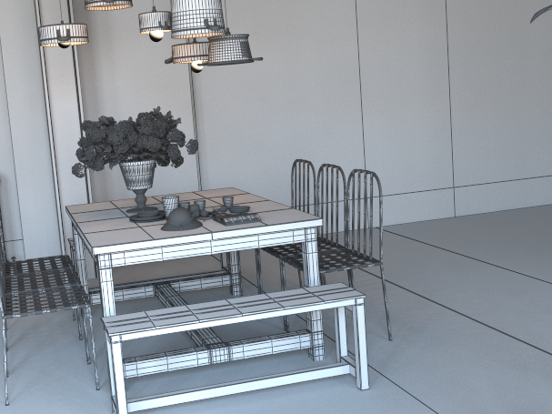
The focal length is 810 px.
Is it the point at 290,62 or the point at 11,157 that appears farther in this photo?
the point at 290,62

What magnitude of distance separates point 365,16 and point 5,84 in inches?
140

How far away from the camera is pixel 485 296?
5.56 metres

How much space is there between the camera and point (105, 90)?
717 centimetres

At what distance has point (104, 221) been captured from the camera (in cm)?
478

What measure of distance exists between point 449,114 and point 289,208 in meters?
4.24

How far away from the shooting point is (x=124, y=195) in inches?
289

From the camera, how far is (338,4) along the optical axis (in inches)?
314

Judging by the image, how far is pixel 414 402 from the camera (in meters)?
3.83

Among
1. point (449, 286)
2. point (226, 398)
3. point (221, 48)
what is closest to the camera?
point (226, 398)

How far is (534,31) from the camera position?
872 cm

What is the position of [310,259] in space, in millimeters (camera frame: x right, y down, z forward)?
(185, 285, 4393)

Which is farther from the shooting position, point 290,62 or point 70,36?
point 290,62

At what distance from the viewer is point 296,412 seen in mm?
3788

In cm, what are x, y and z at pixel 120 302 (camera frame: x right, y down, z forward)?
(-117, 72, 600)

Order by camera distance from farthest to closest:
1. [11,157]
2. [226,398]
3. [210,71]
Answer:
[210,71], [11,157], [226,398]

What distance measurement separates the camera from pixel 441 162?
8.55 meters

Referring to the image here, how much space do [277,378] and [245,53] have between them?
1.97m

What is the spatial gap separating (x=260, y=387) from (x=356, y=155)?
15.0 feet

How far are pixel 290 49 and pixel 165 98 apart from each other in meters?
1.37

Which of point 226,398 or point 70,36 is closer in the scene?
point 226,398

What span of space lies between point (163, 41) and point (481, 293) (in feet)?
11.8

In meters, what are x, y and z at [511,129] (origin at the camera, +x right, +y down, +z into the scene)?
(2.49, -0.82, 8.77)
